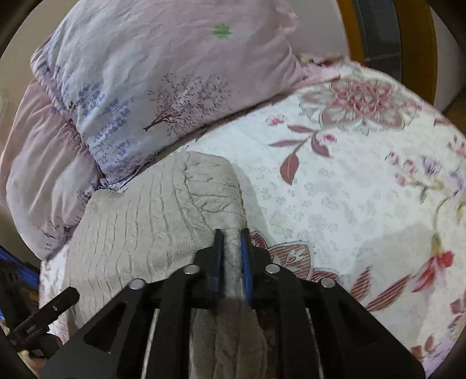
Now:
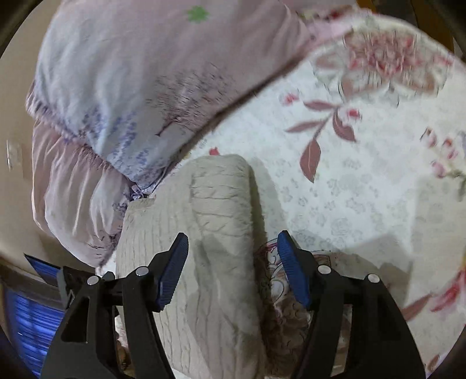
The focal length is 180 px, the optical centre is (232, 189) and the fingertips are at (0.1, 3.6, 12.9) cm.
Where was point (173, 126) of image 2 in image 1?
[162, 124]
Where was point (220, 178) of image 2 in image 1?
[215, 169]
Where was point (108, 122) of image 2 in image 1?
[104, 102]
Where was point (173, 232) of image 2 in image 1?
[156, 213]
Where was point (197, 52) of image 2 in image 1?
[209, 63]
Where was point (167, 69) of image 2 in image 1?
[179, 68]
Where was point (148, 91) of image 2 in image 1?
[153, 83]
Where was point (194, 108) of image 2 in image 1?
[187, 112]
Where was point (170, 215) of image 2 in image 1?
[154, 197]
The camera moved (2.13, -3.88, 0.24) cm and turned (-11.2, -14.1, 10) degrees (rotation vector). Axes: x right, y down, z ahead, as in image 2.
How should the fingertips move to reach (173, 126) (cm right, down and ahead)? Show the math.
In image 1: (162, 124)
Lens distortion: large, but it has little effect on this depth
With the camera's turn undone = (162, 124) rotated by (11.2, 14.1, -10) degrees = (192, 97)
Shift in y = 97 − 126 = -29 px
Pixels from centre = 97 − 189 = -92 px
Depth = (focal length × move down − pixels from centre × move ahead) / shift = (180 × (-3.88) − (-92) × 0.24) / (-29) = (-698.4 − (-22.08)) / (-29) = -676.32 / (-29) = 23.3 cm
Right of the camera ≈ -8.2 cm
Down from the camera ≈ -8.9 cm
Offset = (right, down, depth) − fingertips = (-8.2, -8.9, 23.3) − (0.1, 3.6, 12.9) = (-8.3, -12.5, 10.4) cm
Is that point where the fingertips would close? no
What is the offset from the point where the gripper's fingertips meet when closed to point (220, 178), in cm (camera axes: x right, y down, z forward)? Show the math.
In image 1: (215, 169)
Lens distortion: small
With the camera's turn undone = (215, 169) rotated by (11.2, 14.1, -10) degrees = (253, 131)
Shift in y = 131 − 178 = -47 px
Pixels from centre = 131 − 189 = -58 px
Depth = (focal length × move down − pixels from centre × move ahead) / shift = (180 × (-3.88) − (-58) × 0.24) / (-47) = (-698.4 − (-13.92)) / (-47) = -684.48 / (-47) = 14.6 cm
Right of the camera = (x − centre x) × depth / focal length = (220 − 232) × 14.6 / 180 = -1.0 cm
Down from the camera = (y − centre y) × depth / focal length = (178 − 189) × 14.6 / 180 = -0.9 cm
Offset = (right, down, depth) − fingertips = (-1.0, -0.9, 14.6) − (0.1, 3.6, 12.9) = (-1.1, -4.5, 1.7) cm
Is that point where the fingertips would close? no
